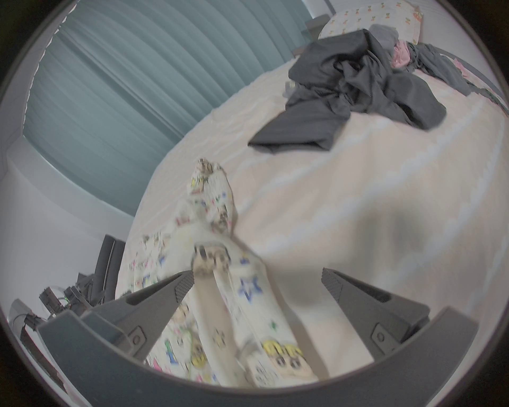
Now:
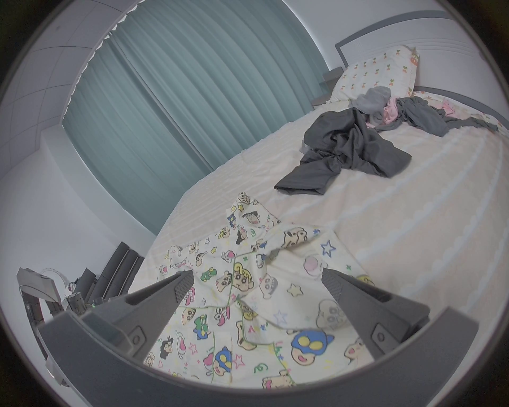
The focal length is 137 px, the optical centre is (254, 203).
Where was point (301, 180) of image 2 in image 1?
[290, 128]
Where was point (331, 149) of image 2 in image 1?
[334, 84]
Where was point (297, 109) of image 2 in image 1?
[276, 59]
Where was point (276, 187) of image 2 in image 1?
[251, 143]
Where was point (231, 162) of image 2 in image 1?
[201, 125]
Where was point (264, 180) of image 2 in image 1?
[236, 137]
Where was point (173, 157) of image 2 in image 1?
[138, 131]
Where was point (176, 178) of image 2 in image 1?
[145, 154]
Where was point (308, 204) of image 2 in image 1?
[305, 168]
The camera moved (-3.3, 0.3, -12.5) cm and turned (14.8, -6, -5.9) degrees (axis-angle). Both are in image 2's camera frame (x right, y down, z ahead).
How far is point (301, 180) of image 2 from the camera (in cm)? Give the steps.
In image 1: (290, 128)
Lens distortion: too large to triangulate
Depth by eye ≈ 32.1 cm
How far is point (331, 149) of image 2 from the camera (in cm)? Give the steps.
In image 1: (334, 84)
Lens distortion: too large to triangulate
Depth by eye ≈ 31.1 cm
